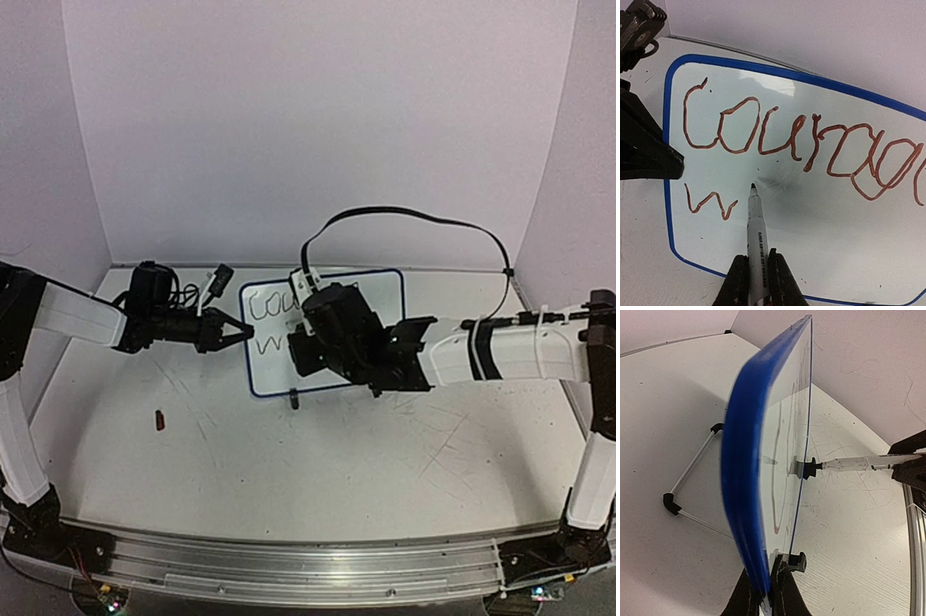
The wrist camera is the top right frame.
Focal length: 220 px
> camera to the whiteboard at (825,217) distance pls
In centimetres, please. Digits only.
15.9
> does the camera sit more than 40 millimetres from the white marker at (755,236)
Yes.
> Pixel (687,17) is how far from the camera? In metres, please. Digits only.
0.523
